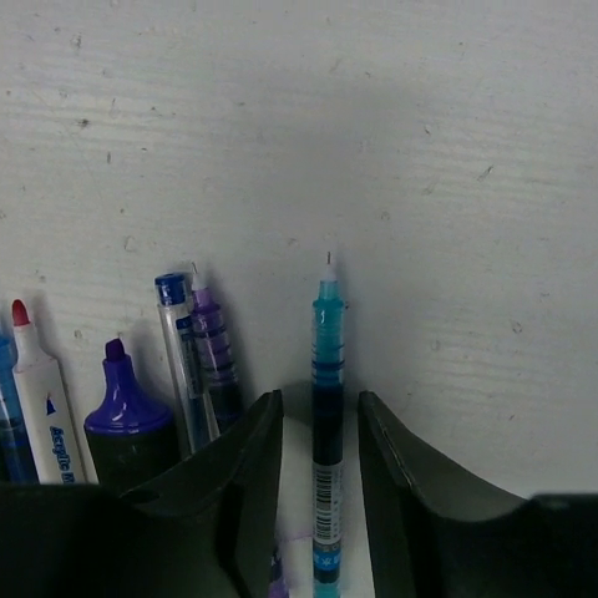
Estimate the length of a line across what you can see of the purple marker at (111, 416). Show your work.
Real span ≈ 2.3 cm
Edge pixels: (83, 424), (161, 402)
Span in pixels = √((161 - 83)² + (424 - 402)²) = 81 px
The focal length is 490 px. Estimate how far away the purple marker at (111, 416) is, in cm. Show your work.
Distance from the camera = focal length · real span / span in pixels = 490 · 2.3 / 81 = 13.9 cm
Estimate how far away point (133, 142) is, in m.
0.134
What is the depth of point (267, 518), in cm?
10.5
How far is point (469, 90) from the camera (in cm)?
12.5
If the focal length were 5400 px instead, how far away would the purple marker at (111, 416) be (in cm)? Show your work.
Distance from the camera = focal length · real span / span in pixels = 5400 · 2.3 / 81 = 153.3 cm
